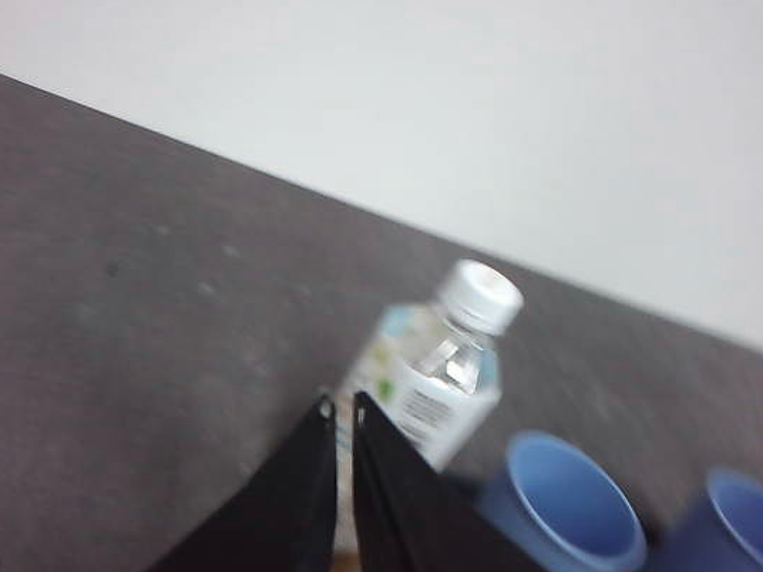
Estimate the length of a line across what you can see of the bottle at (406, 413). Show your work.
Real span ≈ 6.1 cm
Edges: (346, 378), (461, 445)
Span in the image = sqrt((461 - 346)^2 + (445 - 378)^2) = 133 px
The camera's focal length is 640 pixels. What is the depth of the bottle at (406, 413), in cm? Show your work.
Depth = focal length * real span / span in the image = 640 * 6.1 / 133 = 29.4 cm
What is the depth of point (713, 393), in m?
0.813
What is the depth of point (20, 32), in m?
0.651
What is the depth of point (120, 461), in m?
0.379
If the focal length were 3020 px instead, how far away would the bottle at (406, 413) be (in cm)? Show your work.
Depth = focal length * real span / span in the image = 3020 * 6.1 / 133 = 138.5 cm
